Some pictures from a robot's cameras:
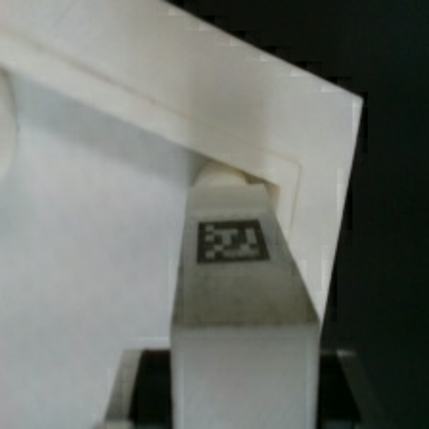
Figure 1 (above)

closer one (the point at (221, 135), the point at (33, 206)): The point at (221, 135)
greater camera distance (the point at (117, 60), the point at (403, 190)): The point at (403, 190)
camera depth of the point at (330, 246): 5.1 inches
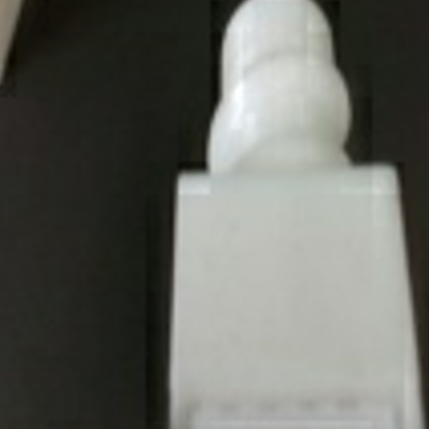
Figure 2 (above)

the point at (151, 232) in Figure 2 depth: 5.9 inches
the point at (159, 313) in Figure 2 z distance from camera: 5.8 inches
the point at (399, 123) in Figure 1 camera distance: 6.0 inches
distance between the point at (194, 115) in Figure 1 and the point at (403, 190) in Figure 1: 4.5 inches
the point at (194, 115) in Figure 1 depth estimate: 4.7 inches
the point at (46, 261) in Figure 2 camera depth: 5.9 inches
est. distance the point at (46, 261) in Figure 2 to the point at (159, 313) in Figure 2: 1.1 inches
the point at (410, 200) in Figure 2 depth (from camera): 5.8 inches
